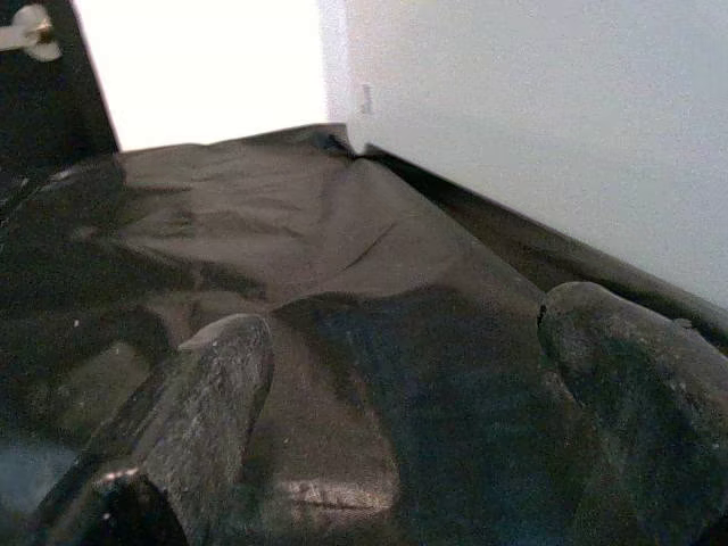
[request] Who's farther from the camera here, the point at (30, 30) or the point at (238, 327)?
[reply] point at (30, 30)
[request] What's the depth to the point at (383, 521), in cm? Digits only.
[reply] 13.9
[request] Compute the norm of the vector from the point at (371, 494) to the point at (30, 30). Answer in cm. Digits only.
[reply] 63.3
